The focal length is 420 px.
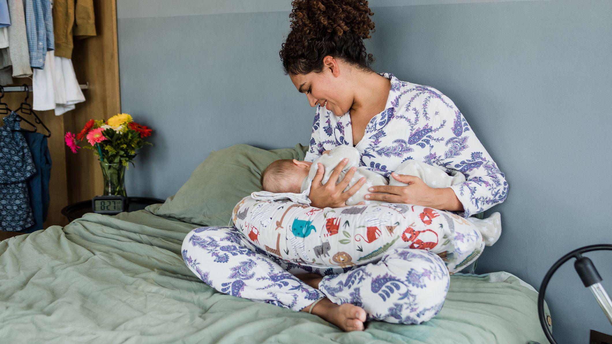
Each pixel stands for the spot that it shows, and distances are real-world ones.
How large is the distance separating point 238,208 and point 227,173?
0.63 meters

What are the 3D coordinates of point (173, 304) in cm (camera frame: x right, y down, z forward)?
(-34, 33, 106)

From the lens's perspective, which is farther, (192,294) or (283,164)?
(283,164)

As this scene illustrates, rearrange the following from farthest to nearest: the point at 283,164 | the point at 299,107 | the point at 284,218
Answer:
the point at 299,107 → the point at 283,164 → the point at 284,218

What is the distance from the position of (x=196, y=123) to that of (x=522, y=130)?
172 centimetres

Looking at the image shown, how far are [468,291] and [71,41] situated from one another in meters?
2.72

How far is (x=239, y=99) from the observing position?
223cm

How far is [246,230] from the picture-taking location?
1188 millimetres

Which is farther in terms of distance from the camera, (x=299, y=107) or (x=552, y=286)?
(x=299, y=107)

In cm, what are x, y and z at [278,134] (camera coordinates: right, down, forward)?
(-14, -19, 212)

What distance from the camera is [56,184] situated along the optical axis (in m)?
3.08

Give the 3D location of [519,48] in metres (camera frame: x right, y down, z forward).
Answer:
(0.64, -0.37, 1.26)

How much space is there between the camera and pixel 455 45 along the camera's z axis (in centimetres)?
143

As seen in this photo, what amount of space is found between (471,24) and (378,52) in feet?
1.35

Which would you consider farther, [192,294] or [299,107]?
[299,107]

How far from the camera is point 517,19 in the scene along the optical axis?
1.26 meters

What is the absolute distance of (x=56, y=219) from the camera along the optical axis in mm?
3127

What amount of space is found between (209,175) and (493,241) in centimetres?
122

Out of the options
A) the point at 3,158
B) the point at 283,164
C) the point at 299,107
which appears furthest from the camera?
the point at 3,158

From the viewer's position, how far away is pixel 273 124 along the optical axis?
2125 millimetres

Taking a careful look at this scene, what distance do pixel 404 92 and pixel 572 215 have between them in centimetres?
61

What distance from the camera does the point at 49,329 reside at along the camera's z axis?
94 cm

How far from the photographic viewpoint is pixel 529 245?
1.28 m
